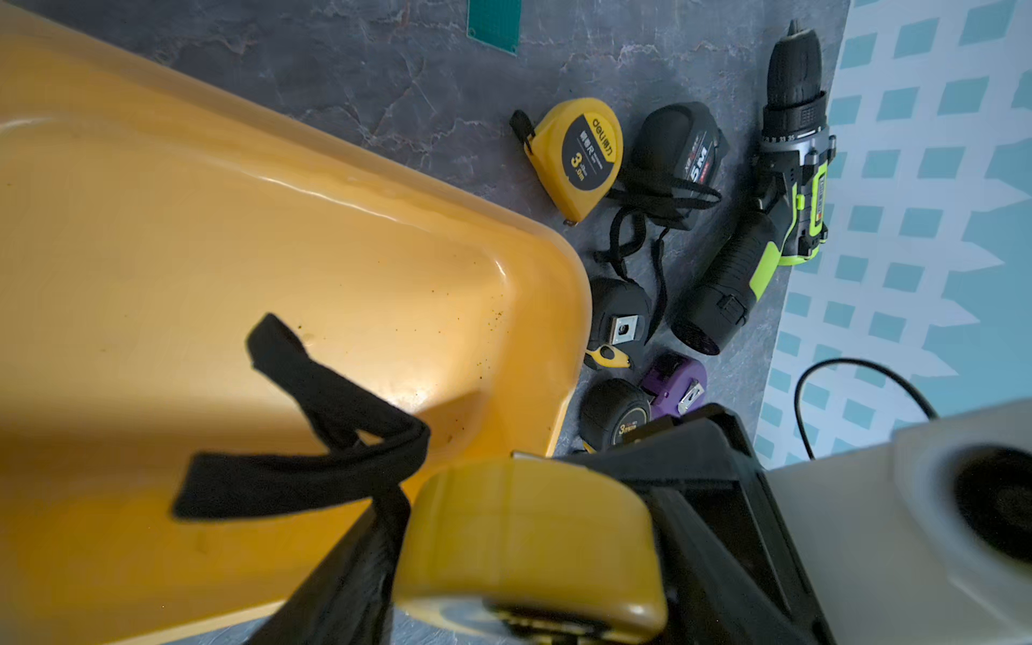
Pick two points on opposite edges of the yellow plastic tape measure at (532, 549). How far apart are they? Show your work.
Physical span ≈ 5.2 cm
Edge pixels: (406, 532), (659, 568)
Span in pixels = sqrt((659 - 406)^2 + (568 - 532)^2) = 256 px
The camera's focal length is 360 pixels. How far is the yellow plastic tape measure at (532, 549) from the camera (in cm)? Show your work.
Depth = focal length * physical span / span in pixels = 360 * 5.2 / 256 = 7.3 cm
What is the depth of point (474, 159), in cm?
20.2
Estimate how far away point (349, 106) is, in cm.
16.4
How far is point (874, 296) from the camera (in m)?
0.457
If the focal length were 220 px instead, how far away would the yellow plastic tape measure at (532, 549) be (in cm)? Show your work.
Depth = focal length * physical span / span in pixels = 220 * 5.2 / 256 = 4.5 cm
